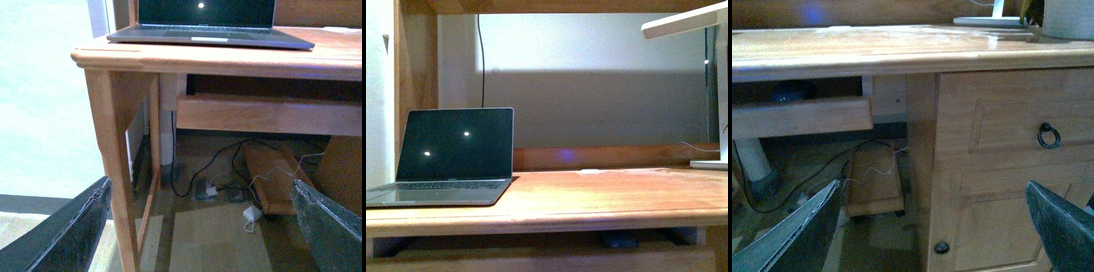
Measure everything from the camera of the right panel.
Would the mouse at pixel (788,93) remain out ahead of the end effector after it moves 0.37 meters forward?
No.

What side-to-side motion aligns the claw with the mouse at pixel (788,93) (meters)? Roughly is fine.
For the mouse at pixel (788,93): 0.18 meters left.

